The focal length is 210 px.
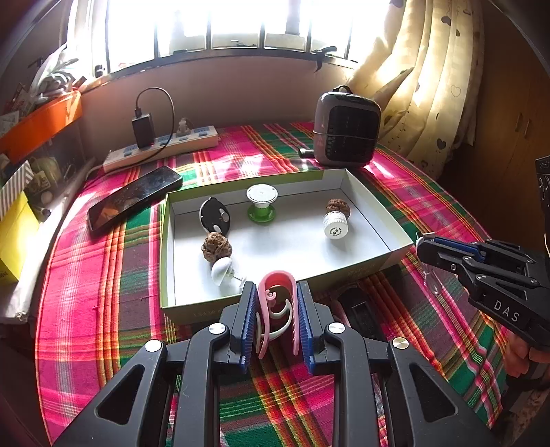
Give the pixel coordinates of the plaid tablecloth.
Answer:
(102, 275)

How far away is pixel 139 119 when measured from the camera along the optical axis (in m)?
0.307

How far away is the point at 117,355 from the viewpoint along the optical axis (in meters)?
0.126

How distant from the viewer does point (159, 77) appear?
14.39 inches

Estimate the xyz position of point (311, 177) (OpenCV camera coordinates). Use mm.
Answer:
(49, -75, 276)

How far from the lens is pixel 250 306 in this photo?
0.092 meters

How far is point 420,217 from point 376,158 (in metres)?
0.204

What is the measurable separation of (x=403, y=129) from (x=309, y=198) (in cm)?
66.1

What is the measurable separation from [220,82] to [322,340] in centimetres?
58.6

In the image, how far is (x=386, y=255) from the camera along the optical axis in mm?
180

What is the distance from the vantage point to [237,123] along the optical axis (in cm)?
52.7

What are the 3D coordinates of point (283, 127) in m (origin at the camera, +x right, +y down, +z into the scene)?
(0.022, -0.277, 0.505)

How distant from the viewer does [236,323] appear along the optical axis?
0.079m

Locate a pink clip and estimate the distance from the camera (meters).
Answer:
(275, 289), 0.116 meters

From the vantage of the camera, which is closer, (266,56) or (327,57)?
(266,56)

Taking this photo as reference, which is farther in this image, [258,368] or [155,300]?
[155,300]

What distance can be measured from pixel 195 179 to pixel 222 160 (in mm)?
71

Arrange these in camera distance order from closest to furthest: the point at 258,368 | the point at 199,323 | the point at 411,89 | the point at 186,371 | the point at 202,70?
the point at 186,371 < the point at 258,368 < the point at 199,323 < the point at 202,70 < the point at 411,89

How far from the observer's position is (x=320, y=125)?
12.13 inches
